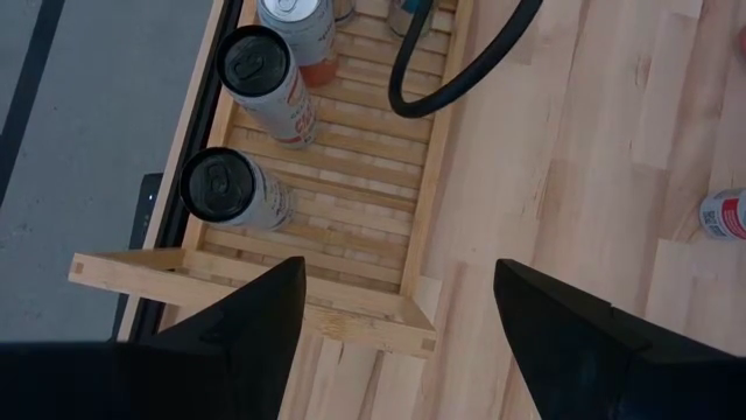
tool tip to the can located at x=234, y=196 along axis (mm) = 158
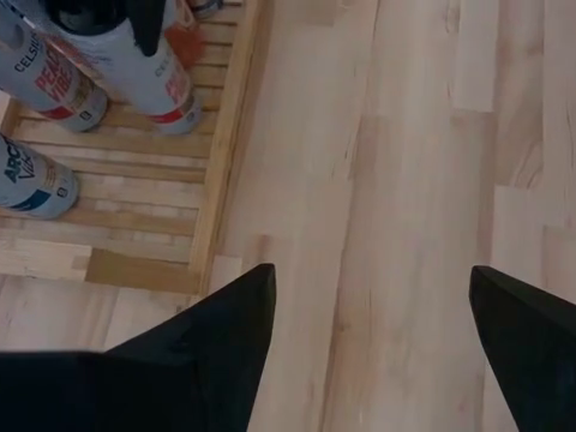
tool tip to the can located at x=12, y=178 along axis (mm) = 206
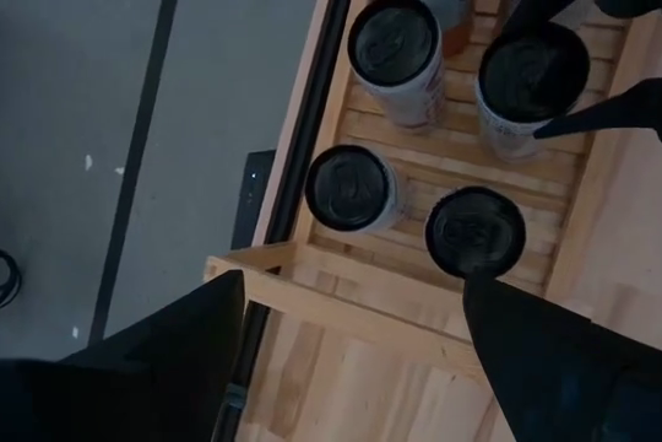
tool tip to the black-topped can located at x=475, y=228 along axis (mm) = 115
